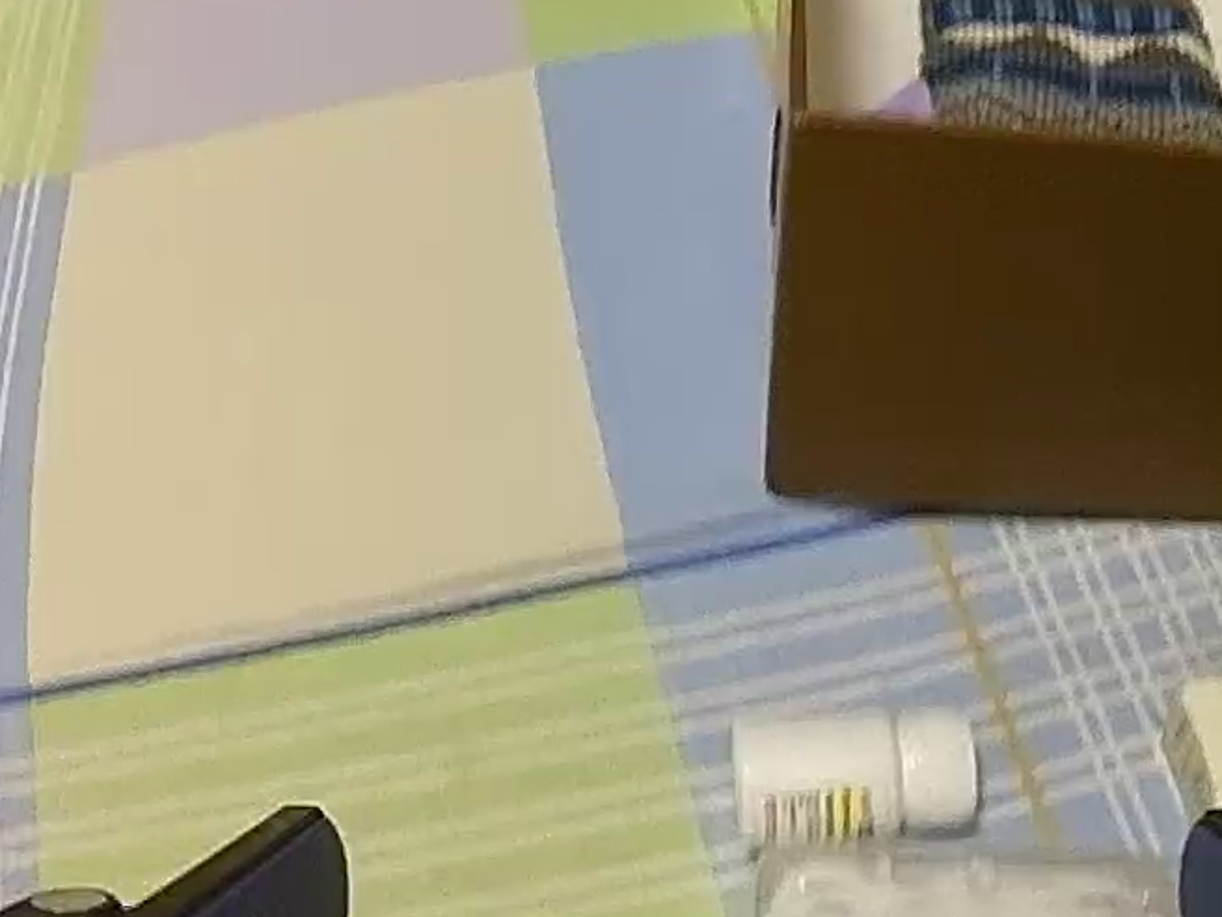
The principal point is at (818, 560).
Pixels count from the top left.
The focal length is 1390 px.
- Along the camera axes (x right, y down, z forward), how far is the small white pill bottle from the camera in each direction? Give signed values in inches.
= (0.8, 2.2, 10.4)
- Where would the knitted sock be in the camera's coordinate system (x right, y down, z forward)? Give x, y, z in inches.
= (3.2, -5.3, 14.9)
